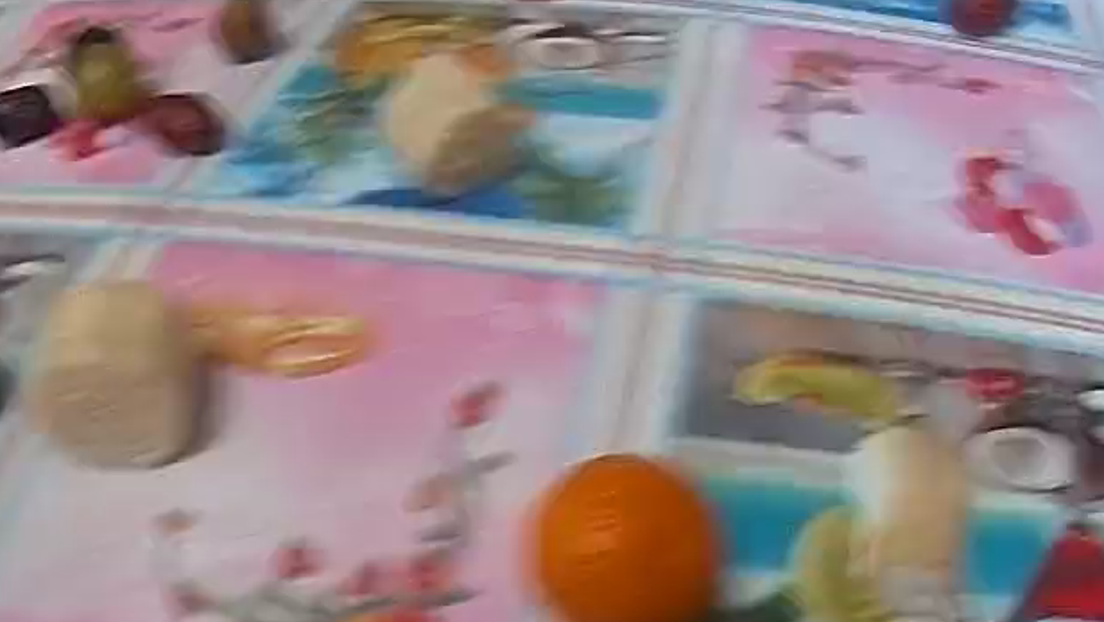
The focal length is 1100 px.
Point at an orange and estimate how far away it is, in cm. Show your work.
Location: (626, 540)
Edge pixels: (533, 552), (719, 552)
Size in the image = 719 - 533 = 186 px
Actual size ≈ 3.3 cm
Distance = focal length · actual size / size in the image = 1100 · 3.3 / 186 = 19.5 cm
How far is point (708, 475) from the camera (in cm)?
23.4
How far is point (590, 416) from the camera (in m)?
0.244
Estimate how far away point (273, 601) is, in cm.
21.1
